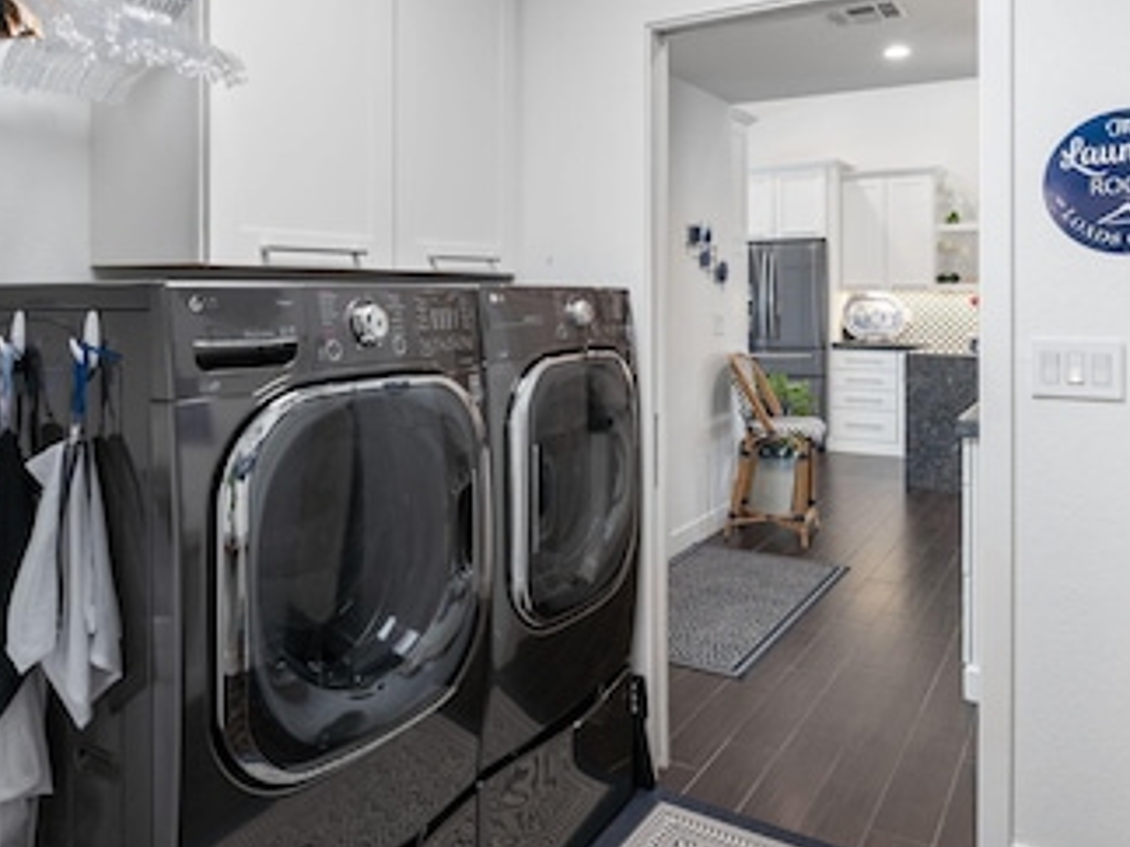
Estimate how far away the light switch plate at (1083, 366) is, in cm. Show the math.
Edges: (1031, 370), (1125, 370)
Real size ≈ 19.9 cm
Size in the image = 1125 - 1031 = 94 px
Focal length ≈ 960 px
Depth = focal length · real size / size in the image = 960 · 19.9 / 94 = 203.2 cm
